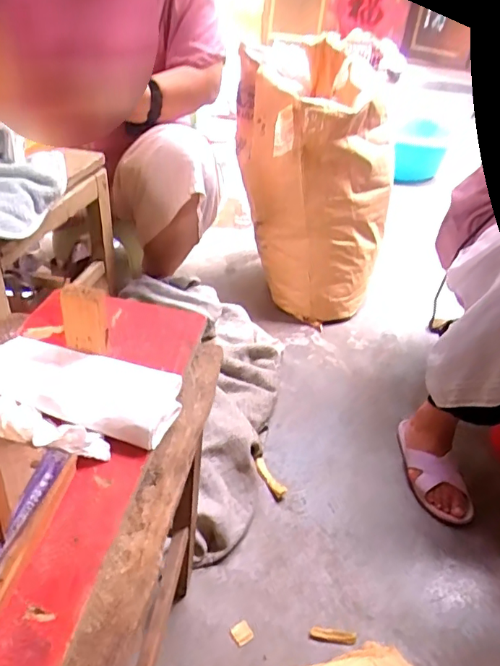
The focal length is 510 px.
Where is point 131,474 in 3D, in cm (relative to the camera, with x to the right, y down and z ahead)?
(-8.6, 10.3, 37.2)

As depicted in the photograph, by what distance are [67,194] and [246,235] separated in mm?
1083

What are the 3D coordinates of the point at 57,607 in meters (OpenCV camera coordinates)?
(-0.111, 0.158, 0.295)

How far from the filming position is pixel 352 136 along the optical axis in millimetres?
1111

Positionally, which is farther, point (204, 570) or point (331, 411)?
point (331, 411)

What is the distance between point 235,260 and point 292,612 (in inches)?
38.82

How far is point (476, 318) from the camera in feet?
2.643

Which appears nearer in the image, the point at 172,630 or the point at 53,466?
the point at 53,466

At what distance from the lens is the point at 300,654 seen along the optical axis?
684mm

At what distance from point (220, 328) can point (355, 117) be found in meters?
0.535

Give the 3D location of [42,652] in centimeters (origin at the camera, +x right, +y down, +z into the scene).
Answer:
(-11.2, 17.2, 27.5)

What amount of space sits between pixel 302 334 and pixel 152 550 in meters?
0.936

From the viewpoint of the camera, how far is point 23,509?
1.037ft

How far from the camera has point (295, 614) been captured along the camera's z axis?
729 millimetres

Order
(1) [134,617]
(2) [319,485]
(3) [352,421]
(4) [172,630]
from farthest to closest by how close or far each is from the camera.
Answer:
(3) [352,421], (2) [319,485], (4) [172,630], (1) [134,617]

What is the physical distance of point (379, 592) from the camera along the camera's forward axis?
761mm

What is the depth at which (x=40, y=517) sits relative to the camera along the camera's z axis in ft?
1.046

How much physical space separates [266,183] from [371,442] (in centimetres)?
60.9

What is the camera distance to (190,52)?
1.006 meters

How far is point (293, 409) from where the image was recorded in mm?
1051

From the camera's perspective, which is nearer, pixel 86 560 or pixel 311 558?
pixel 86 560

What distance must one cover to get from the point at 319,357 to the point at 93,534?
907 mm

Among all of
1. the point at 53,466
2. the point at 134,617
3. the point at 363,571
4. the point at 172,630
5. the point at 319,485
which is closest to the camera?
the point at 134,617
